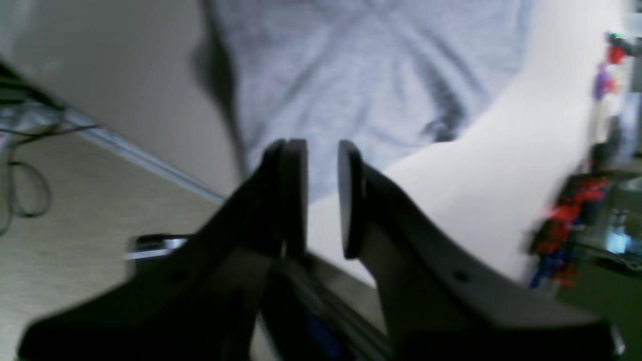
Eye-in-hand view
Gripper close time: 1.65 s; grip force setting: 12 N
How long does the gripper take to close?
The gripper takes 1.65 s to close.

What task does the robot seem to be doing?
Handling a cloth on a table

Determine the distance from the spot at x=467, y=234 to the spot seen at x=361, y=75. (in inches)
12.0 inches

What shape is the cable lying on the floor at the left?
The cable bends round into a loop.

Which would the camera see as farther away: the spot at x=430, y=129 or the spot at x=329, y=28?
the spot at x=430, y=129

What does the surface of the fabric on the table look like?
It looks wrinkled, with soft folds and creases.

